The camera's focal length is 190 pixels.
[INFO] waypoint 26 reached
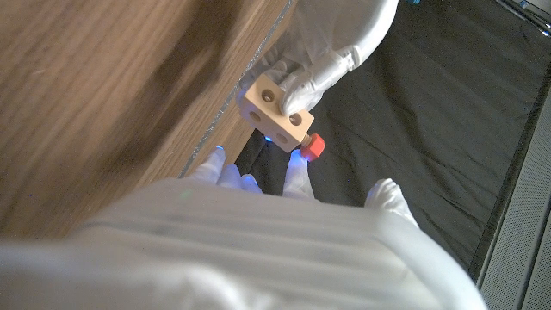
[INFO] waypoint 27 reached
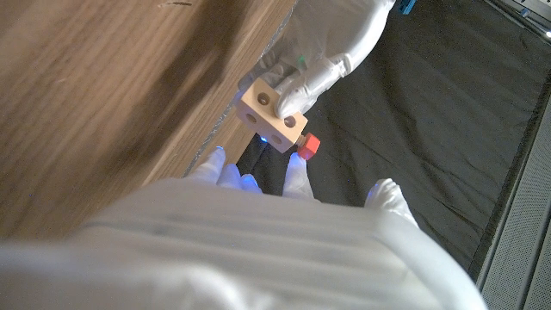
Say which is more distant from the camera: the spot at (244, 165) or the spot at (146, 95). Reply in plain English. The spot at (244, 165) is farther.
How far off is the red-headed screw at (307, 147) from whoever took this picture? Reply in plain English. About 0.175 m.
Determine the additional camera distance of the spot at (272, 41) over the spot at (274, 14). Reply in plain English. My estimate is 0.052 m.
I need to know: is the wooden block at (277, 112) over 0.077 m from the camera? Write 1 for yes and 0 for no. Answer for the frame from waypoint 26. 1
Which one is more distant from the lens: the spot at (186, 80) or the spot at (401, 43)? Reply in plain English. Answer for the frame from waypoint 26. I think the spot at (401, 43).
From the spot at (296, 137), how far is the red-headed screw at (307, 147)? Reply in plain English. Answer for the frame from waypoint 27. Roughly 0.015 m in a straight line.
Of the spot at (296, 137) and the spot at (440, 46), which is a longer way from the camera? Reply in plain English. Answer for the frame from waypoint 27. The spot at (440, 46) is more distant.
